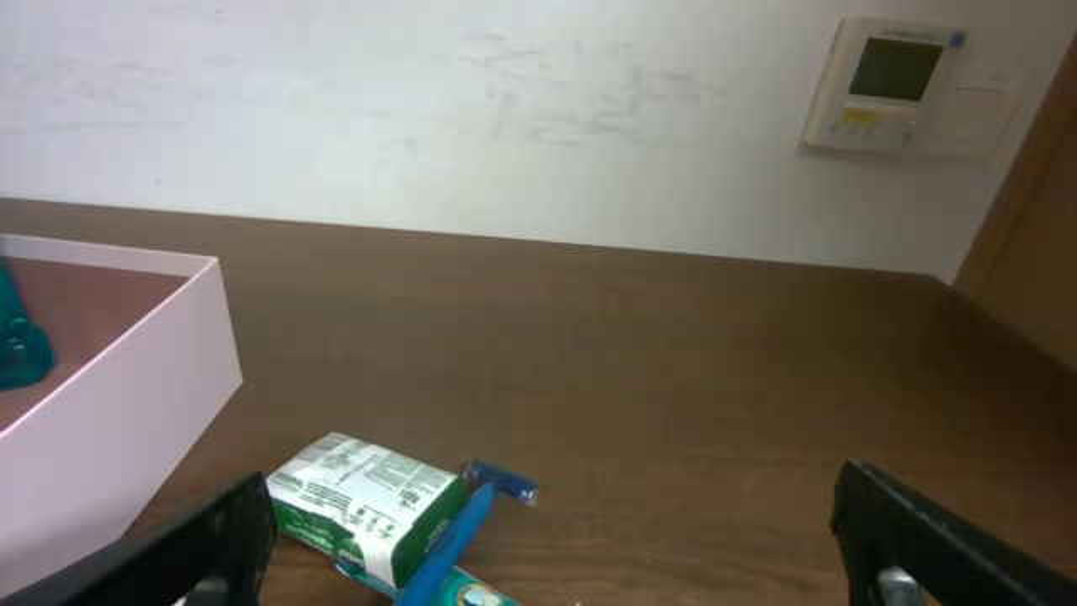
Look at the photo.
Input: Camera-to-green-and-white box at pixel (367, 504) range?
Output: About 24.8 cm from the camera.
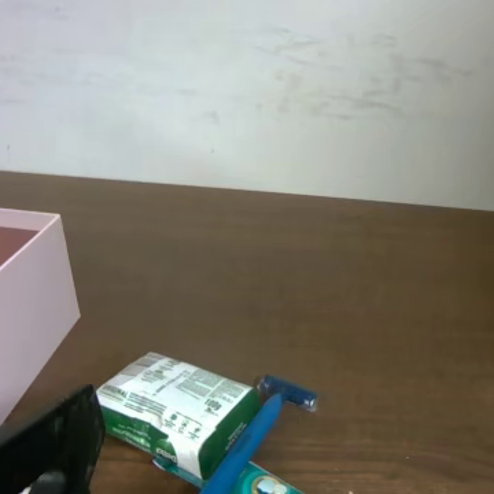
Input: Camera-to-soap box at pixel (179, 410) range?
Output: About 24.8 cm from the camera.
